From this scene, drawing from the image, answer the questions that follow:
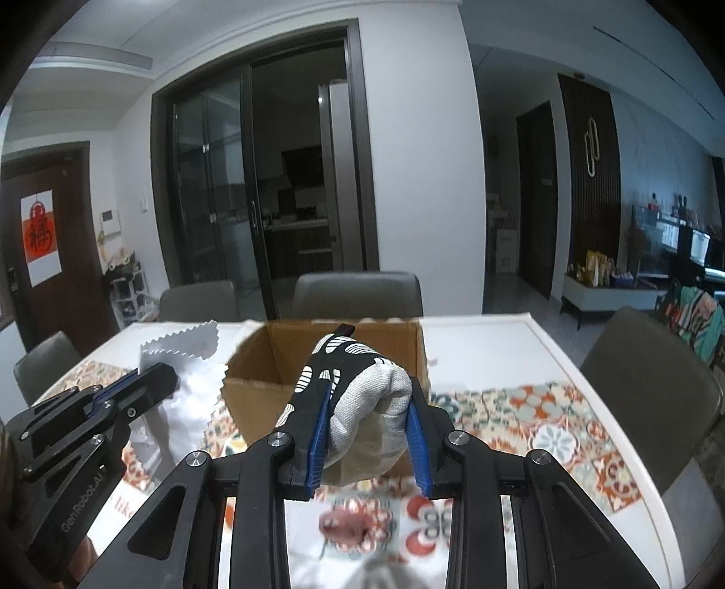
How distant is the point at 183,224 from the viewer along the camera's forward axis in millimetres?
1640

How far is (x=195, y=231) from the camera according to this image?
167.2 cm

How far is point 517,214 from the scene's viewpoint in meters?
3.048

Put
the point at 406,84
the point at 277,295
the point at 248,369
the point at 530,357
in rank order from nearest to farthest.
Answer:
the point at 248,369
the point at 530,357
the point at 406,84
the point at 277,295

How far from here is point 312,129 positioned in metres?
2.968

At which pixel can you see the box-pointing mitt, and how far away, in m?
(363, 399), 0.095 m

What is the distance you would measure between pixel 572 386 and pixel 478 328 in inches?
11.15

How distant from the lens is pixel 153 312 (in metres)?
1.619

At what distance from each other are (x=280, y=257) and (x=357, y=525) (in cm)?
361.6

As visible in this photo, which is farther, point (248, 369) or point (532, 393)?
point (532, 393)

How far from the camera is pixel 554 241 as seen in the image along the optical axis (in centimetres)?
227.6

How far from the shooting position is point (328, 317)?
0.785 metres

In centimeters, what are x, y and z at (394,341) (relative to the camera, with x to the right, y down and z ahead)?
(3.9, 4.0, 38.5)

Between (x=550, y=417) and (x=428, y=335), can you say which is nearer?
(x=550, y=417)

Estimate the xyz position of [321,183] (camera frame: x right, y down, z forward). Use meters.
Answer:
(-0.582, -1.679, 3.352)

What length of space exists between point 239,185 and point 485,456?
187.7cm

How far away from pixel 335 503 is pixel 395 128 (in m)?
1.501

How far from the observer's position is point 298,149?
3.108 meters
